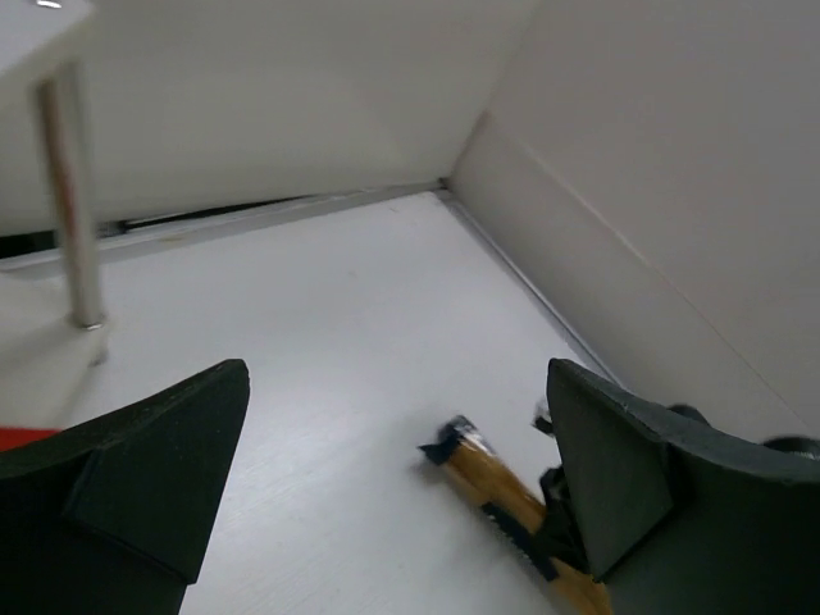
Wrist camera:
### Does the end effector need a leftward or rightward shift to align with the brownish-orange pack at pixel (493, 484)?
right

